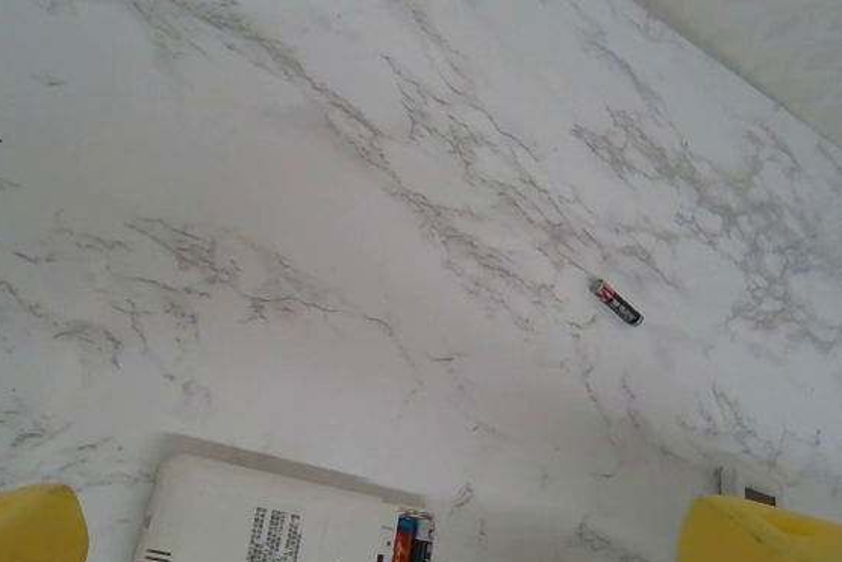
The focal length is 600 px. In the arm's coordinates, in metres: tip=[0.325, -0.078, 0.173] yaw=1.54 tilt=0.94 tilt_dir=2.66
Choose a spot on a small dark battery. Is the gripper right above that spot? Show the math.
Small dark battery: at (601, 290)
Going straight down, the gripper lands at: (176, 516)
Error right in the image ≈ 0.254 m
Error up in the image ≈ 0.145 m
Image right, in the arm's axes = (cos(yaw), sin(yaw)) = (cos(1.54), sin(1.54)) = (0.031, 1.000)
Image up, in the arm's axes = (-sin(yaw), cos(yaw)) = (-1.000, 0.031)
Move = error right · image right + error up · image up = 0.254 · (0.031, 1.000) + 0.145 · (-1.000, 0.031) = (-0.137, 0.258) m
Target = tip + move = (0.325, -0.078) + (-0.137, 0.258) = (0.188, 0.180) m
Length of the move = √((-0.137)² + 0.258²) = 0.292 m
Lined up (within 0.02 m)? 0.292 ≥ 0.02, so no
